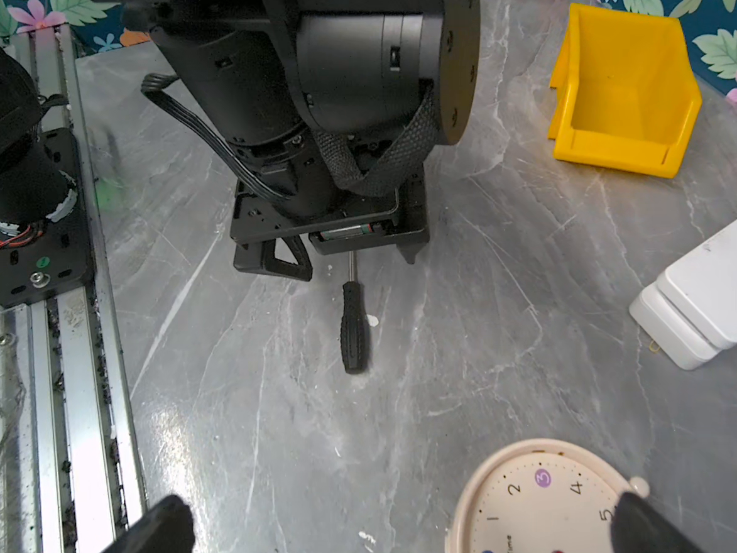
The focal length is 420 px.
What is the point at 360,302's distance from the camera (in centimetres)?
36.9

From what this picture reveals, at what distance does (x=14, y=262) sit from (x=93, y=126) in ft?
0.596

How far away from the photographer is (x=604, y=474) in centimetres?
26.2

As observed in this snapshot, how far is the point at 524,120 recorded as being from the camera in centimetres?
48.6

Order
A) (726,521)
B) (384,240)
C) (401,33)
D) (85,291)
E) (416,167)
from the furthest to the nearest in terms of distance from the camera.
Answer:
(85,291) > (726,521) > (384,240) > (416,167) > (401,33)

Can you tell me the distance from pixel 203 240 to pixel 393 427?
240 mm

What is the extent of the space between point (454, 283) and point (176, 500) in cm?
30.7

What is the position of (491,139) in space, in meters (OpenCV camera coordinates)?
(0.141, -0.145, 0.470)

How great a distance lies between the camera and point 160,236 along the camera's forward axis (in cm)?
41.1

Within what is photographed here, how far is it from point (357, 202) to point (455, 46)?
108 mm

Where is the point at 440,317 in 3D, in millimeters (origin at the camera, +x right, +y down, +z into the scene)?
(64, 33, 360)

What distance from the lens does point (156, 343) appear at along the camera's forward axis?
0.355 m

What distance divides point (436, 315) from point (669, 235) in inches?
9.74

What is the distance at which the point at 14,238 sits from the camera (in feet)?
1.269

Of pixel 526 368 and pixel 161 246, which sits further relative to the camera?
pixel 161 246

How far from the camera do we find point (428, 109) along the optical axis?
14.4 cm

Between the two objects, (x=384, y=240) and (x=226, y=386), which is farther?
(x=226, y=386)

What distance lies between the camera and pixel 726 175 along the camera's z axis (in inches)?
17.08

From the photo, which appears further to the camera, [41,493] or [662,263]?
[662,263]

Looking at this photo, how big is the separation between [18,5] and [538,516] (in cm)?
74.4

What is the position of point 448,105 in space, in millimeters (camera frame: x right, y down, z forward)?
(30, -58, 151)

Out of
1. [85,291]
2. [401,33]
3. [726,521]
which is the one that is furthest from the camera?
[85,291]

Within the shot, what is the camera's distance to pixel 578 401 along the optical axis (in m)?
0.320
